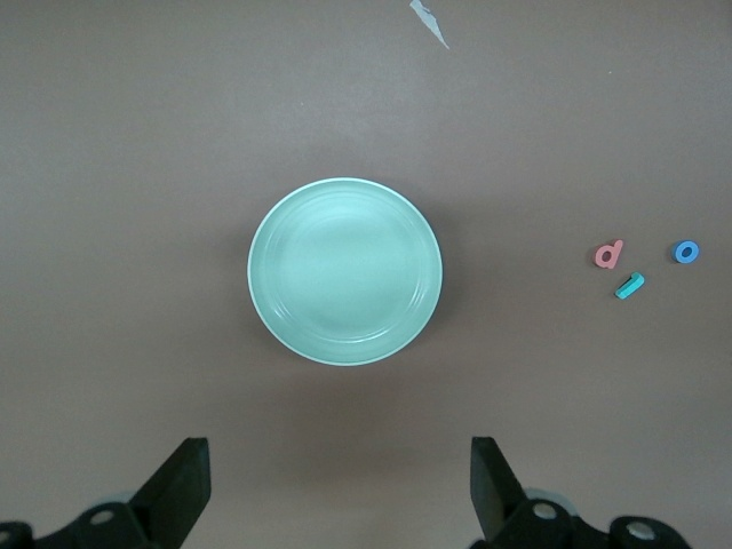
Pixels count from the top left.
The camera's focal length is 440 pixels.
### Out of pixel (78, 112) and pixel (254, 428), which one is the farther away?
Pixel (254, 428)

### Depth comparison between pixel (69, 48) and pixel (251, 445): which is farther?
Pixel (251, 445)

### What's the z-distance of pixel (121, 305) from the camera? Spell it out.
Nineteen inches

### Is the camera more than 40 inches away from pixel (512, 376)? Reply YES or NO.
NO

### Estimate the camera's range to pixel (399, 356). Spell it out.
Twenty inches

